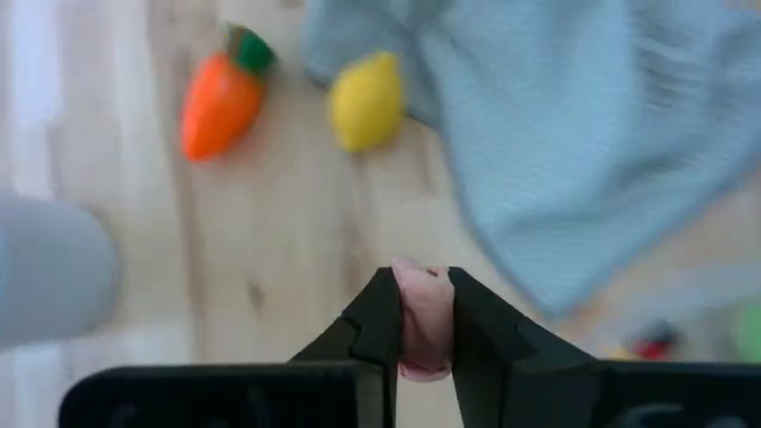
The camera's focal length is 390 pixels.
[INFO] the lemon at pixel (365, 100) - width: 4.4 centimeters
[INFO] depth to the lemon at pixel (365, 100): 22.1 centimeters
